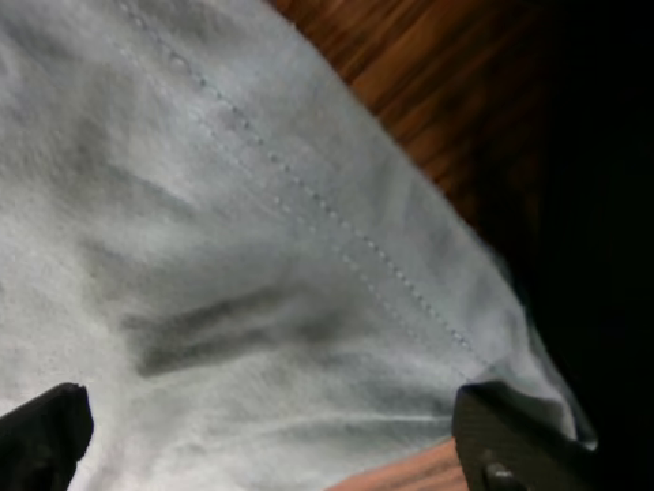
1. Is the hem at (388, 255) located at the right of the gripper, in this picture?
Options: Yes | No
Yes
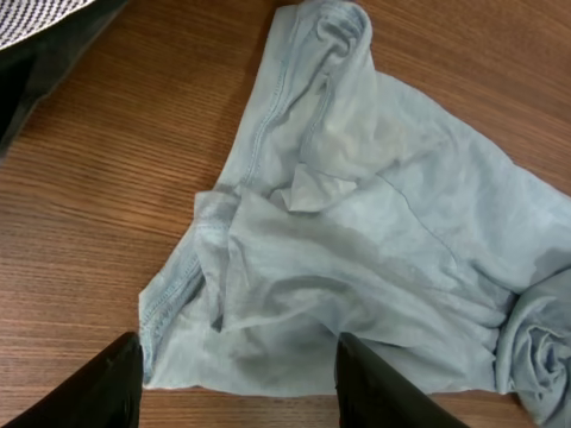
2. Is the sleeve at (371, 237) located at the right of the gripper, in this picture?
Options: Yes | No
Yes
